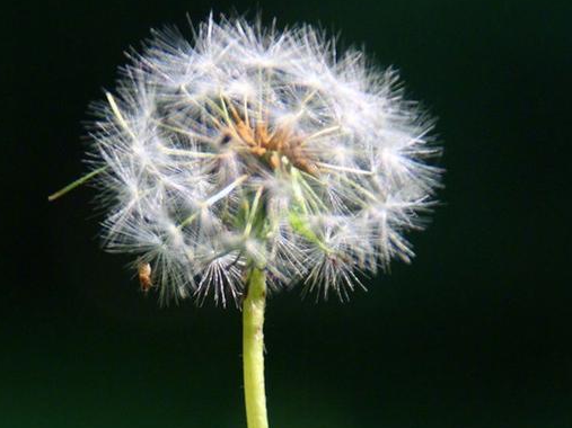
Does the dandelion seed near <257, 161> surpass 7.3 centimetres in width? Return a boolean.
False

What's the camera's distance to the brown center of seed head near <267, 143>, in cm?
Somewhere near 22.3 centimetres.

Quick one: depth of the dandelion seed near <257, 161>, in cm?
About 22.3 centimetres from the camera.

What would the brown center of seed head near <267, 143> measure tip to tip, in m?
I'd say 0.012 metres.

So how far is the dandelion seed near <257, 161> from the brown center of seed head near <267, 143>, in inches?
The distance is about 0.1 inches.

